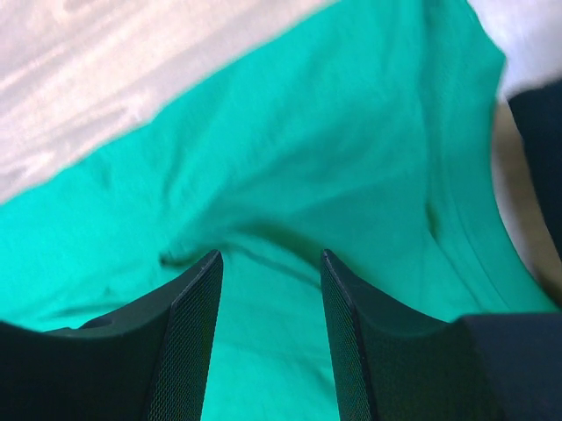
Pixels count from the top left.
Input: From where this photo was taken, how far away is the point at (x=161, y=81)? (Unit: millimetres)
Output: ~209 mm
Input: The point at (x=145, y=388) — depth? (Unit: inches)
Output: ~2.7 in
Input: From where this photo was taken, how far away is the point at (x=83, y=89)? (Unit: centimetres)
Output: ~22.6 cm
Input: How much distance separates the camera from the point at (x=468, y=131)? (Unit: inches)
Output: ~6.5 in
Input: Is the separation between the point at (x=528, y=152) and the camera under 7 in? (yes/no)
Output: Yes
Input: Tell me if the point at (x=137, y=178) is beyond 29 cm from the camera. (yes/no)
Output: No
